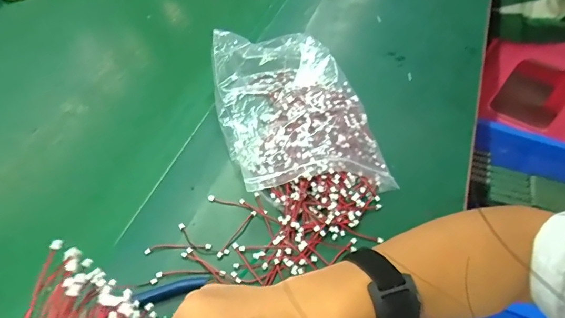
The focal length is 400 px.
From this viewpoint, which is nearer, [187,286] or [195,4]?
[187,286]

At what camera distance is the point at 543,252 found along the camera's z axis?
295mm

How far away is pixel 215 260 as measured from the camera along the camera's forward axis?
0.355 m

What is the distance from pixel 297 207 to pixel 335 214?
0.119ft

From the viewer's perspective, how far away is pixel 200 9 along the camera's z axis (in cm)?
121.4

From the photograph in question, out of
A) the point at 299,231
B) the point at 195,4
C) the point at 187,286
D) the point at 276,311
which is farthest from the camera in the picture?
the point at 195,4

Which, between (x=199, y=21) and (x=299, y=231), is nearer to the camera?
(x=299, y=231)

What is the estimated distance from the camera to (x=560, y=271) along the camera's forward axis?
0.288m

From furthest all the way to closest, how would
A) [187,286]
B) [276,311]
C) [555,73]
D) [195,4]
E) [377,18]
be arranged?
[555,73] → [195,4] → [377,18] → [187,286] → [276,311]

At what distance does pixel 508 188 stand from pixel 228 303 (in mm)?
750

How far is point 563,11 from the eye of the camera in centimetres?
104.0

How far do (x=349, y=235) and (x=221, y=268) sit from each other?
121 millimetres

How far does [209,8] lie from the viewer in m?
1.218

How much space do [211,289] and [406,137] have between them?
506 mm

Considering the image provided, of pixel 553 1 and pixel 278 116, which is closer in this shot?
pixel 278 116

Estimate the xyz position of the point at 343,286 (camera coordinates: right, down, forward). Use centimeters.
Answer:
(4.2, 8.8, 27.7)

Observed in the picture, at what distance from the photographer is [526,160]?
86.6 cm

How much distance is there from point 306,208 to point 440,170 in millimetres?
413

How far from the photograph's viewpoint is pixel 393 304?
27.6 cm

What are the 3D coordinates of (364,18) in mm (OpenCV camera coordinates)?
(124, -212, 606)

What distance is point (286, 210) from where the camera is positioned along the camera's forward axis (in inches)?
15.03

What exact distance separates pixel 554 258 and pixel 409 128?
39.6 centimetres

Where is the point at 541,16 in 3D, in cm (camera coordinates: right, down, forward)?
(68.6, -37.8, 106.4)
